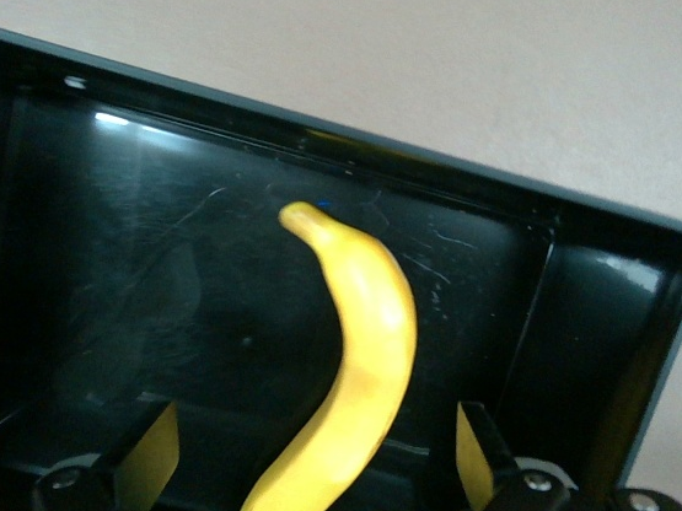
Operator: Compare the depth of the banana at x=350, y=405 and the spot at x=326, y=394; which is closer to the camera?
Robot: the banana at x=350, y=405
Operator: what is distance between the box at x=135, y=270 and the banana at x=350, y=405
Report lengths in m.
Robot: about 0.139 m
Operator: What is the distance between the camera and the box at x=135, y=270 in m?
Robot: about 0.265 m
Operator: What distance is the spot at x=199, y=156 from the camera at in m?
Robot: about 0.256 m
Operator: Work out how far the spot at x=398, y=461 is from the camera's viewpoint. Report lengths in m.
Robot: about 0.282 m
Operator: So how far is the spot at x=398, y=461 from the spot at x=148, y=311 in m?
Robot: about 0.169 m
Operator: What depth would a depth sensor at the camera report for the spot at x=148, y=60 in m?
Robot: about 0.250 m
Operator: Distance from camera to the spot at x=148, y=311: does it exceed 0.13 m?
Robot: yes
